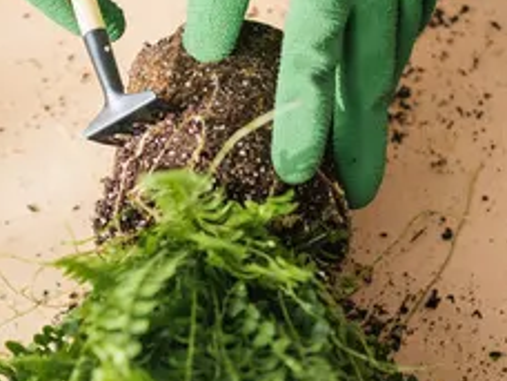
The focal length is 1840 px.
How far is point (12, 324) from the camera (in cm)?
92.0
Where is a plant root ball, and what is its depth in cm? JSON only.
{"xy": [210, 134], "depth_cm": 84.0}
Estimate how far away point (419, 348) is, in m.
0.89
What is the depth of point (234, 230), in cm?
79.6
